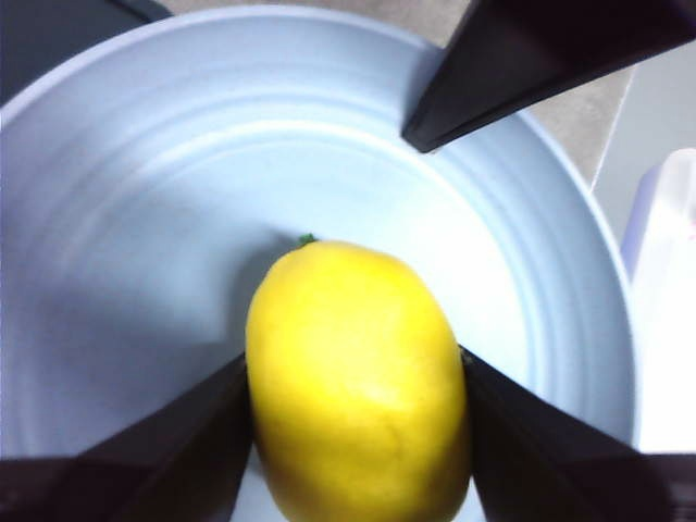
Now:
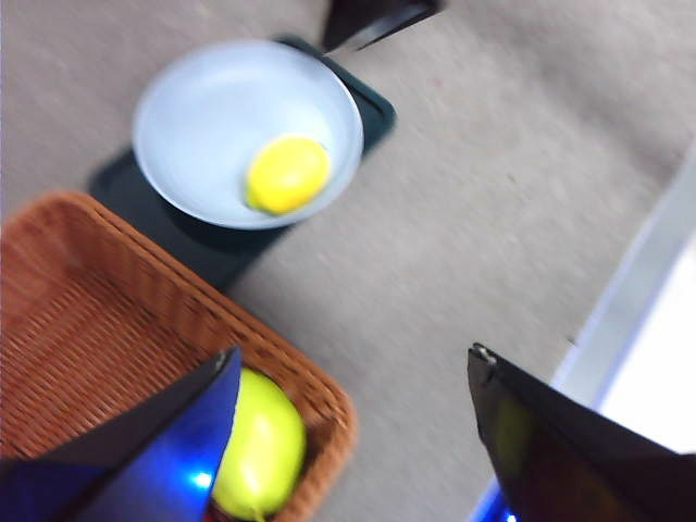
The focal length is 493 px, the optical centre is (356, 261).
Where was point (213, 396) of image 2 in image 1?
on the gripper
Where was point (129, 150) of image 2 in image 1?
out of view
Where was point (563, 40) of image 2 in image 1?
out of view
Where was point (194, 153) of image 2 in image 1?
out of view
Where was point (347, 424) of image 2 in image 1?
out of view
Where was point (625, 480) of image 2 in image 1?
on the gripper
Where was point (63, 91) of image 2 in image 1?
out of view
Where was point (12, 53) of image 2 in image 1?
out of view
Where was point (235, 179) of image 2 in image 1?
out of view
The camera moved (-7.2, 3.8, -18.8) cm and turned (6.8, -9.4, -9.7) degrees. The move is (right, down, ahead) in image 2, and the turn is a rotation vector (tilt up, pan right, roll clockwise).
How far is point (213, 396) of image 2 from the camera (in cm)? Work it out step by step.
In image 1: it moves with the camera, so can't triangulate
Depth by eye: about 8.9 cm
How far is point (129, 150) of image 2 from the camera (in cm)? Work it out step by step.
In image 1: out of view, so can't triangulate
Depth by eye: about 46.9 cm
